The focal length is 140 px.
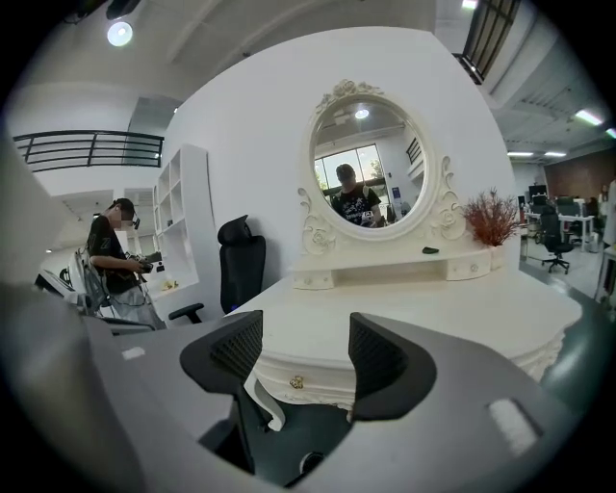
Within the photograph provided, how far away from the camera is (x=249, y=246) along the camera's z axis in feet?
2.679

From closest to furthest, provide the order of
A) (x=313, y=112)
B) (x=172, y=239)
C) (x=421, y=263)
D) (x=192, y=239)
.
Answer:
1. (x=421, y=263)
2. (x=313, y=112)
3. (x=192, y=239)
4. (x=172, y=239)

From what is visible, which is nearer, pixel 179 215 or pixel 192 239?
pixel 192 239

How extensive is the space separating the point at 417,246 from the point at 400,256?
0.292 ft

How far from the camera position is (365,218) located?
55.0 centimetres

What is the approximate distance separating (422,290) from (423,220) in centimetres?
24.9

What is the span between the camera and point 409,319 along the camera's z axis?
0.263 metres

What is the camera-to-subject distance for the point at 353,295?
0.440m

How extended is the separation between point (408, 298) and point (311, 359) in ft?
0.975

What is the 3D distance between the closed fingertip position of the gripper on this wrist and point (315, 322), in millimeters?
281

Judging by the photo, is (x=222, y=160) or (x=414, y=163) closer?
(x=414, y=163)

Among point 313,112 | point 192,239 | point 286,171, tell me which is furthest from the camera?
point 192,239

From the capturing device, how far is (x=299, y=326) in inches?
13.20

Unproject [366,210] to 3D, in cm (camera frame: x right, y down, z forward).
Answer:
(23.8, -12.9, 55.0)

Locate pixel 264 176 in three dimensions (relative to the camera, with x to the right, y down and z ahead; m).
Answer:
(-0.253, -0.395, 0.811)

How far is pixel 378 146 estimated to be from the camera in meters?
0.492

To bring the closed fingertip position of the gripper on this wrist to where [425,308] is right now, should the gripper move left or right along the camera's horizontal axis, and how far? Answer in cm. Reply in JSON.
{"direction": "right", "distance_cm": 29.4}

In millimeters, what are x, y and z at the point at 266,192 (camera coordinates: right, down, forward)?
(-239, -301, 824)

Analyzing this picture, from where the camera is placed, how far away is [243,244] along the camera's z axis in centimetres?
85.0

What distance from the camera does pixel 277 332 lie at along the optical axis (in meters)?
0.323

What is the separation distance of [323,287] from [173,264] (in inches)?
71.33

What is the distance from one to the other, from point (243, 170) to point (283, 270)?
717 mm

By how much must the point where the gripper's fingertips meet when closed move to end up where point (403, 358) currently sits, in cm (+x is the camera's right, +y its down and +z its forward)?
(4.6, -0.6, -6.3)

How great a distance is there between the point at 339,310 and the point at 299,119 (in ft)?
2.841

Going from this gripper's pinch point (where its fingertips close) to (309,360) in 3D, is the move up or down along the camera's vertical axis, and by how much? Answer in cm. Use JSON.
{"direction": "down", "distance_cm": 16.8}

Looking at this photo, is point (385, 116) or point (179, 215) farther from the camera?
point (179, 215)

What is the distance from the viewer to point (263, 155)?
78.5cm
